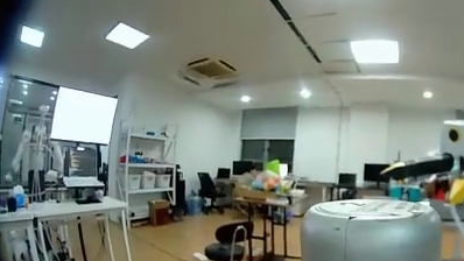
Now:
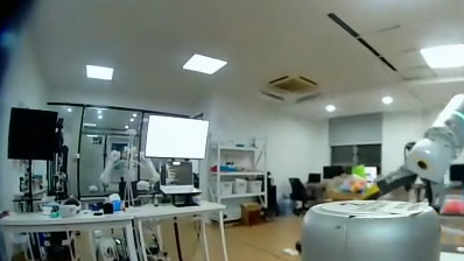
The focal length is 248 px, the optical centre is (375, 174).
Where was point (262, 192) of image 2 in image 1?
[171, 188]
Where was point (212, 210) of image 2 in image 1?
[120, 208]
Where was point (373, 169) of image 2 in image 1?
[285, 166]
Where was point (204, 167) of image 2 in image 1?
[113, 156]
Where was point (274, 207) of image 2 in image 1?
[182, 205]
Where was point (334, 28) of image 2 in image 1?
[267, 8]
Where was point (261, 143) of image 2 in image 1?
[172, 133]
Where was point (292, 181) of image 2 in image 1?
[201, 176]
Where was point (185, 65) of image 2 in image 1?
[108, 36]
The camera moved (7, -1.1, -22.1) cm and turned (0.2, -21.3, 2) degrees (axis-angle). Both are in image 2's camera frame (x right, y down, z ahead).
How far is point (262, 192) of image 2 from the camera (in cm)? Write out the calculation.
In image 1: (171, 188)
Lens distortion: too large to triangulate
Estimated depth: about 468.7 cm
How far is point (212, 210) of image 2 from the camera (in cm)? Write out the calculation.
In image 1: (120, 208)
Lens distortion: too large to triangulate
Estimated depth: about 156.1 cm
